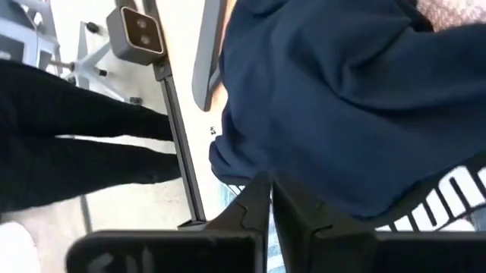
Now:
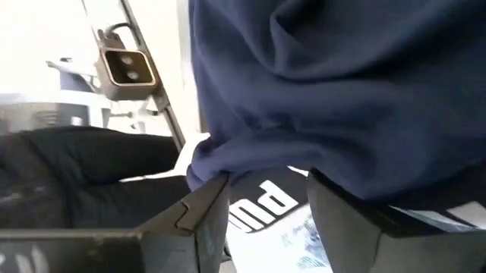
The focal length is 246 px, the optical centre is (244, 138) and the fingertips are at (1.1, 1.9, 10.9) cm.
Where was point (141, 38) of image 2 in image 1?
[153, 3]
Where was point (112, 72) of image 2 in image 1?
[128, 31]
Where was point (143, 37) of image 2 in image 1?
[155, 3]
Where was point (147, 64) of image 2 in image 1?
[158, 33]
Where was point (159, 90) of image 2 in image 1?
[163, 61]
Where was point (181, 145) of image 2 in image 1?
[174, 120]
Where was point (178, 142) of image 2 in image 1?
[171, 116]
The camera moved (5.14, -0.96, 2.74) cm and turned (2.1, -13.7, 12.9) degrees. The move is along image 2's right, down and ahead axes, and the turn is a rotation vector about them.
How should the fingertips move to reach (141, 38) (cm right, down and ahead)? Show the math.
Match in image 1: (153, 3)
Lens distortion: small
Without the rotation = (153, 3) rotated by (-2.1, 13.7, -12.9) degrees = (192, 38)
Disparity in x = 192 − 141 = 51 px
Pixels from centre = 192 − 244 = -52 px
Depth = (focal length × move right − pixels from centre × move ahead) ÷ disparity = (246 × 5.14 − (-52) × 2.74) ÷ 51 = (1264.44 − (-142.48)) ÷ 51 = 1406.92 ÷ 51 = 27.6 cm
Right of the camera = (x − centre x) × depth ÷ focal length = (141 − 244) × 27.6 ÷ 246 = -11.6 cm
Down from the camera = (y − centre y) × depth ÷ focal length = (38 − 138) × 27.6 ÷ 246 = -11.2 cm
From the fingertips = (right, down, depth) − fingertips = (-11.6, -11.2, 27.6) − (1.1, 1.9, 10.9) = (-12.7, -13.1, 16.7) cm
Would closing now pinch that exact spot? no
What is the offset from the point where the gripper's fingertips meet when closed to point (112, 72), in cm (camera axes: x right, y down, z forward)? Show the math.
Match in image 1: (128, 31)
Lens distortion: small
Without the rotation = (128, 31) rotated by (-2.1, 13.7, -12.9) degrees = (177, 70)
Disparity in x = 177 − 112 = 65 px
Pixels from centre = 177 − 244 = -67 px
Depth = (focal length × move right − pixels from centre × move ahead) ÷ disparity = (246 × 5.14 − (-67) × 2.74) ÷ 65 = (1264.44 − (-183.58)) ÷ 65 = 1448.02 ÷ 65 = 22.3 cm
Right of the camera = (x − centre x) × depth ÷ focal length = (112 − 244) × 22.3 ÷ 246 = -12.0 cm
Down from the camera = (y − centre y) × depth ÷ focal length = (72 − 138) × 22.3 ÷ 246 = -6.0 cm
From the fingertips = (right, down, depth) − fingertips = (-12.0, -6.0, 22.3) − (1.1, 1.9, 10.9) = (-13.1, -7.9, 11.4) cm
Would closing now pinch that exact spot? no
